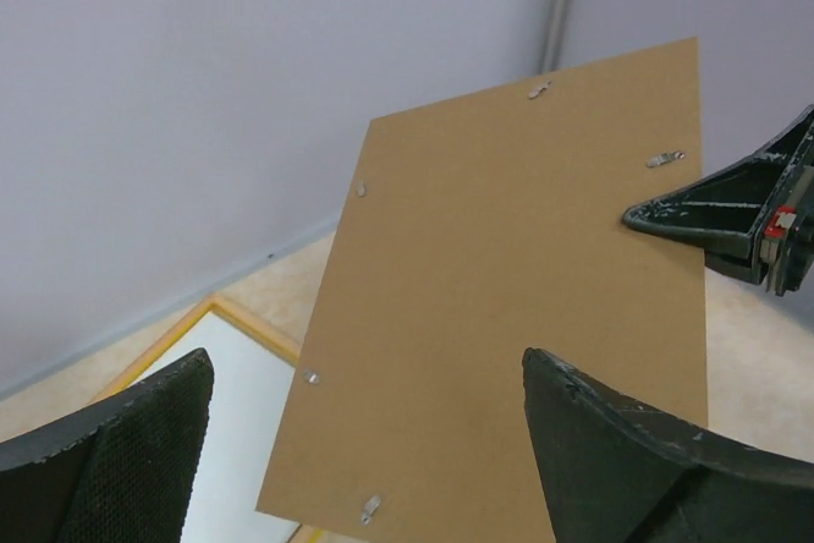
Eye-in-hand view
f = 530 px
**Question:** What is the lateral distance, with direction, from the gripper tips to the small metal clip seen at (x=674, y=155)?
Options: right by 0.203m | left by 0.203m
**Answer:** right by 0.203m

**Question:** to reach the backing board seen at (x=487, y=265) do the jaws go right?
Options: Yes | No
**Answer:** Yes

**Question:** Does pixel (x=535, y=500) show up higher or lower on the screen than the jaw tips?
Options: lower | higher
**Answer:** lower

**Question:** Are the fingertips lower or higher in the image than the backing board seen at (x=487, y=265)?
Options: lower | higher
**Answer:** lower

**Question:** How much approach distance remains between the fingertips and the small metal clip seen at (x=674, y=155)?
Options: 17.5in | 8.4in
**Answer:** 8.4in

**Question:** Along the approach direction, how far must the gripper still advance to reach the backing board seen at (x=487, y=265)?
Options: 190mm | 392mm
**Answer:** 190mm

